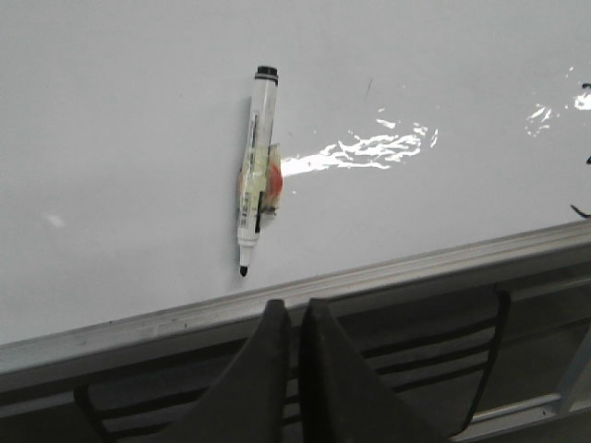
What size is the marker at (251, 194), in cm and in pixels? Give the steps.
Physical size ≈ 13.3 cm
Edges: (242, 275), (266, 67)
Size in the image = sqrt((266 - 242)^2 + (275 - 67)^2) = 209 px
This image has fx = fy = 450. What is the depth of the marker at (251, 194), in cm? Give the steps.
Distance = focal length * physical size / size in the image = 450 * 13.3 / 209 = 28.6 cm
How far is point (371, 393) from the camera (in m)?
0.074
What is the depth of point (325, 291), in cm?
31.9
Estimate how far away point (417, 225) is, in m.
0.326
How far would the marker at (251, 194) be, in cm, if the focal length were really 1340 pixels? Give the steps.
Distance = focal length * physical size / size in the image = 1340 * 13.3 / 209 = 85.3 cm
